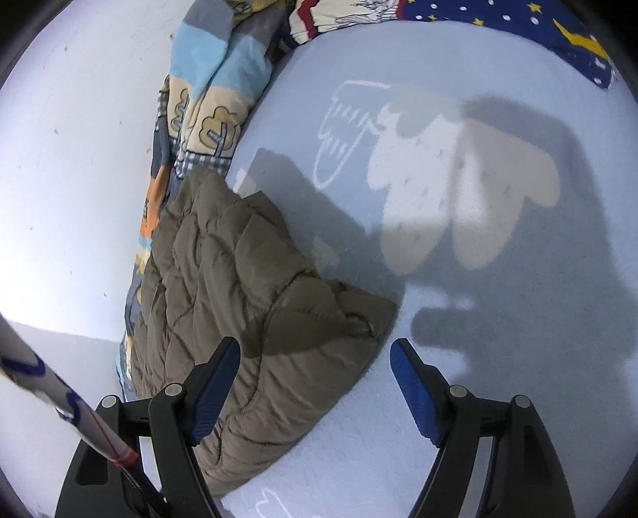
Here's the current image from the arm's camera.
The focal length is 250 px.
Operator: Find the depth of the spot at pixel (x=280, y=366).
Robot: ~118 millimeters
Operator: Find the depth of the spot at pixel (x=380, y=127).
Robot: ~166 millimeters
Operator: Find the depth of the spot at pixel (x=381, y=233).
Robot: ~154 millimeters
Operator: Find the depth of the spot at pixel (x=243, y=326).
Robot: ~128 millimeters
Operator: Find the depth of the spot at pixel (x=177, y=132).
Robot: ~421 millimeters
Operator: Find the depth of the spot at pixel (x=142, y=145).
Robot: ~634 millimeters
